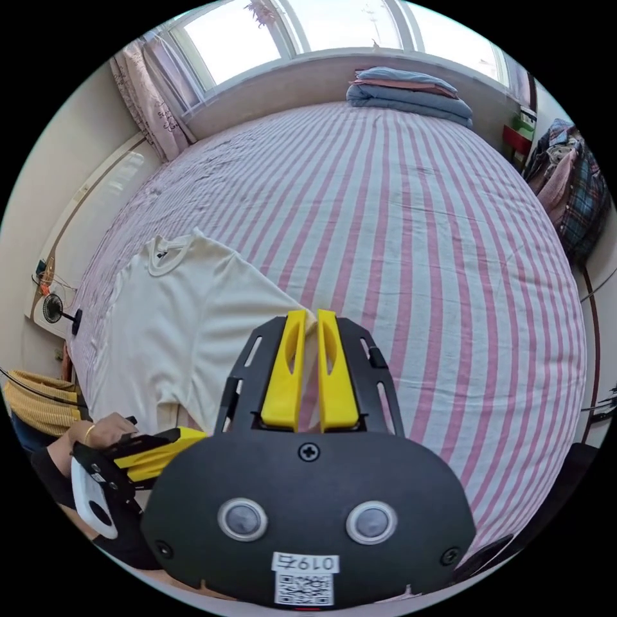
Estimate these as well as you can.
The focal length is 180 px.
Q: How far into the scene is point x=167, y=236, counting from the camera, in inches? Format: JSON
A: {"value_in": 17.4}
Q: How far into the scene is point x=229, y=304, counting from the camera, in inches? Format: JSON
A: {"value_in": 10.2}
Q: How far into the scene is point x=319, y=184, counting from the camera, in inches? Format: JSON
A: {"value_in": 13.1}
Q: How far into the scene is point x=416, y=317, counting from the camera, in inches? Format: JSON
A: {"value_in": 7.6}
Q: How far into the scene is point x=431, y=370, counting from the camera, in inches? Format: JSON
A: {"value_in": 6.6}
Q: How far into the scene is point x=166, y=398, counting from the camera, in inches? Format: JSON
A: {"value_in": 8.5}
